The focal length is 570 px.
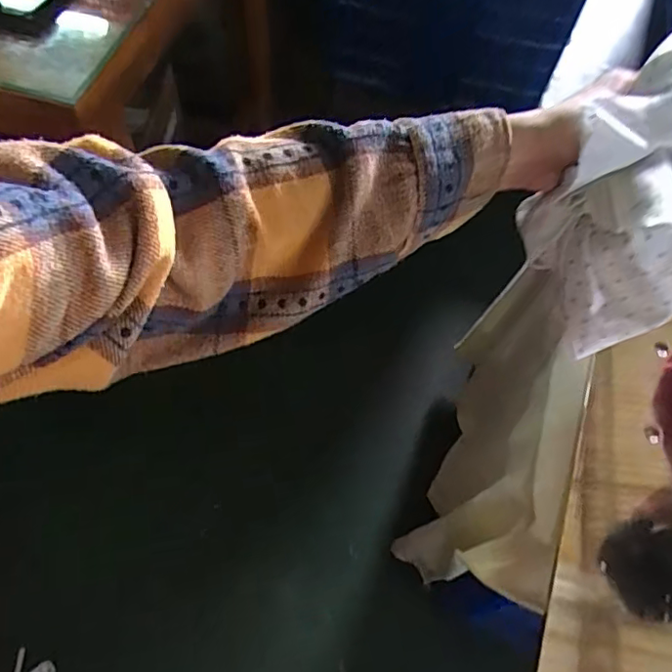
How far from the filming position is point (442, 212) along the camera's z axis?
37.0 centimetres

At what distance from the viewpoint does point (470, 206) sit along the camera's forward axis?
1.259 feet

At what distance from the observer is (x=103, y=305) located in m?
0.269

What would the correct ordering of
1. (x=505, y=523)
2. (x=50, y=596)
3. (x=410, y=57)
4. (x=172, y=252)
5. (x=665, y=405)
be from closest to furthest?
(x=172, y=252), (x=505, y=523), (x=50, y=596), (x=410, y=57), (x=665, y=405)

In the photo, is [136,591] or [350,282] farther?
[136,591]

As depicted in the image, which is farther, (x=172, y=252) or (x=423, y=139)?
(x=423, y=139)

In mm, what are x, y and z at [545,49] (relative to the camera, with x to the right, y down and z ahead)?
(318, -436, 857)

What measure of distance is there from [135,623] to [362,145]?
65.5 centimetres

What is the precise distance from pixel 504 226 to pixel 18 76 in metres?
0.528

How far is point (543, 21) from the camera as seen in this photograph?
2.642 feet

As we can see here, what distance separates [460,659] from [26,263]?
65.4 centimetres

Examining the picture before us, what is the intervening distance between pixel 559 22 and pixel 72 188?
0.809 metres

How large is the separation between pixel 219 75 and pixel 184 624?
98.5 centimetres

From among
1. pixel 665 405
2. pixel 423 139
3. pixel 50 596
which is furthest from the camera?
pixel 665 405

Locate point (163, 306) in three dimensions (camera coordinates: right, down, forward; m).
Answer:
(-0.098, -0.017, 0.321)

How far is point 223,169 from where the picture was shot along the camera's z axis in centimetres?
31.4

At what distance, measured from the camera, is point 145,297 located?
0.952ft

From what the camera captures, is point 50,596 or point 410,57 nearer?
point 50,596

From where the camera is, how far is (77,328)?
0.268m

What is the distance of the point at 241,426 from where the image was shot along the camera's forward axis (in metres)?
0.809

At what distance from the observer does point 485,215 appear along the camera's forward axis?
0.682 meters

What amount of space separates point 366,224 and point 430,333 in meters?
0.483

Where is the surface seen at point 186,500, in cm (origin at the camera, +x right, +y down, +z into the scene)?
(-20.5, 22.4, 78.3)
